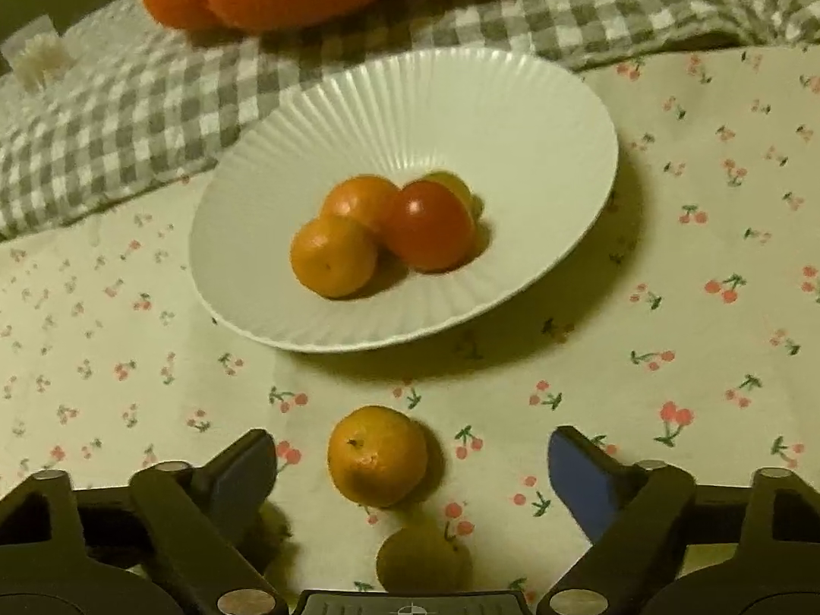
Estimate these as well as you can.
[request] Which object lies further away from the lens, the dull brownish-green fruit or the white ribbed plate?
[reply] The more distant is the white ribbed plate.
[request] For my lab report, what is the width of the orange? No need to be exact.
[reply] Just about 4 centimetres.
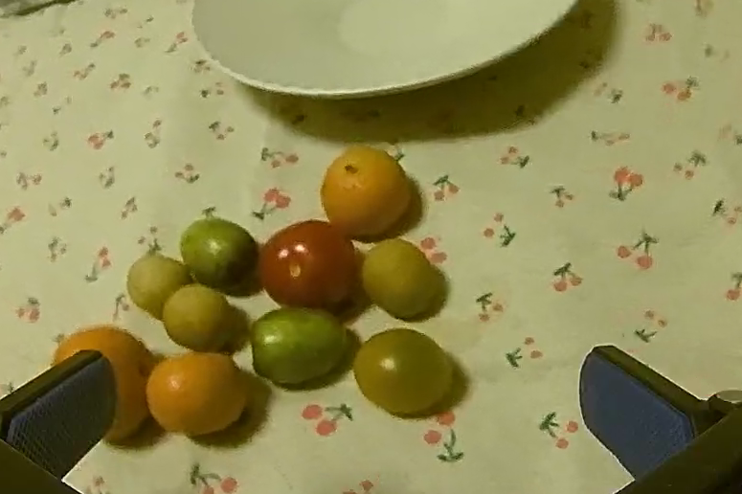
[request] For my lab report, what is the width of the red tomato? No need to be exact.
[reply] Just about 4 centimetres.
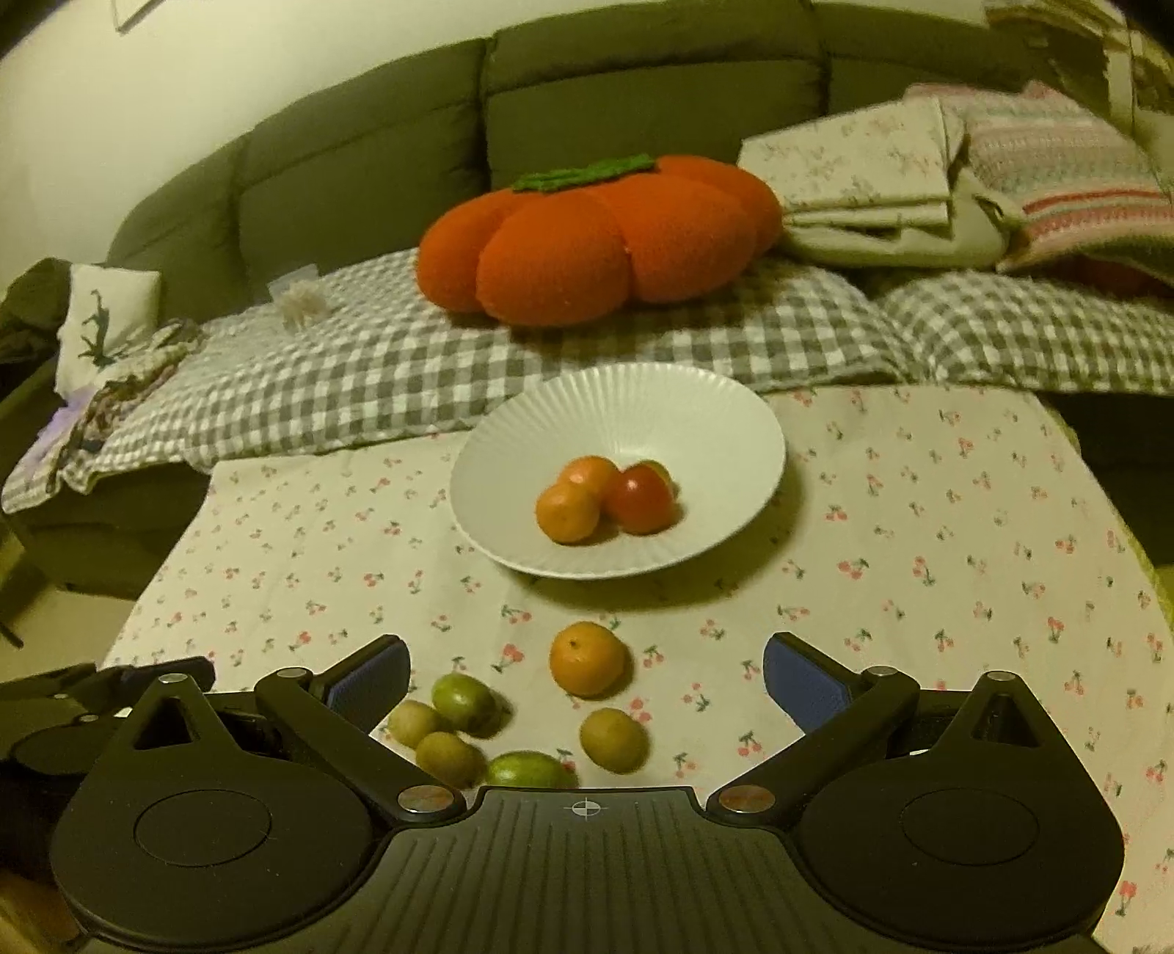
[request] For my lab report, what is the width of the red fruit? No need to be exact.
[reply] Just about 4 centimetres.
